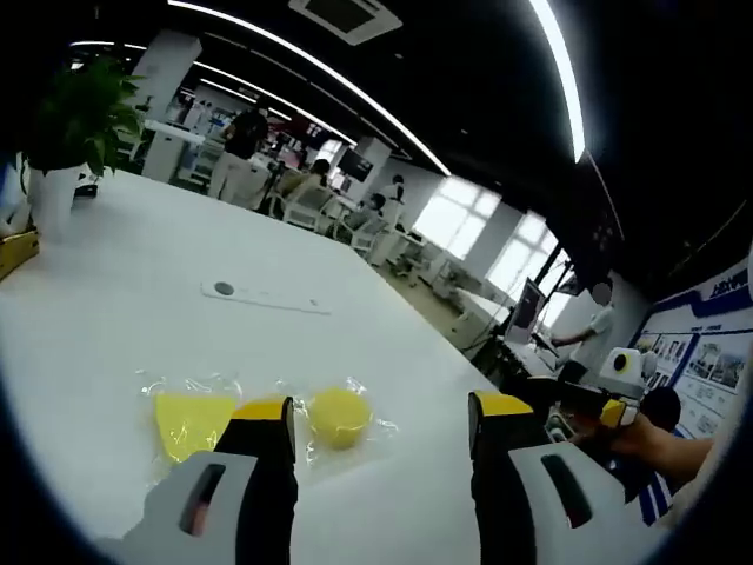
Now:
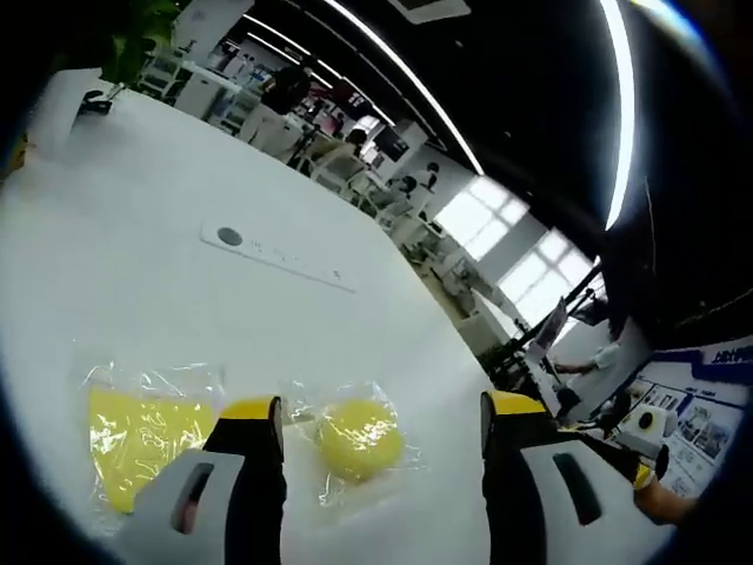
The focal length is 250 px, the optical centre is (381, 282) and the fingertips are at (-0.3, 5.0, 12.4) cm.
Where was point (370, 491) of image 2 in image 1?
[351, 456]
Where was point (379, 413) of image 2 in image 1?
[354, 397]
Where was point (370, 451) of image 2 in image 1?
[349, 426]
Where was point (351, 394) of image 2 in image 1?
[331, 385]
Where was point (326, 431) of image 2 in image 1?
[312, 411]
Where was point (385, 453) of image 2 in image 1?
[362, 427]
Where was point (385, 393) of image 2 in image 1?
[359, 383]
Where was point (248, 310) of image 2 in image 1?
[248, 338]
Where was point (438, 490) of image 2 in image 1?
[417, 458]
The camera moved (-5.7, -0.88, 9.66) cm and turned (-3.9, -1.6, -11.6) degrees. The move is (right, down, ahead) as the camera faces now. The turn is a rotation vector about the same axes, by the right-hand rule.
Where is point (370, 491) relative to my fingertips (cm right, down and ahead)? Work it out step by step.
Match in image 1: (351, 456)
Lens distortion: too large to triangulate
Estimated depth ≈ 17.5 cm
Right of the camera ≈ -1.1 cm
Down from the camera ≈ 19.8 cm
From the fingertips = (right, down, depth) - fingertips = (-1.1, 19.8, 17.5) - (-0.3, 5.0, 12.4) = (-0.8, 14.8, 5.1) cm
Would the fingertips close on that exact spot? no
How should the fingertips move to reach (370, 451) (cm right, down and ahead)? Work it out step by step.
Match in image 1: (349, 426)
Lens distortion: too large to triangulate
Estimated depth ≈ 17.6 cm
Right of the camera ≈ -1.0 cm
Down from the camera ≈ 14.3 cm
From the fingertips = (right, down, depth) - fingertips = (-1.0, 14.3, 17.6) - (-0.3, 5.0, 12.4) = (-0.7, 9.3, 5.2) cm
Would the fingertips close on that exact spot? no
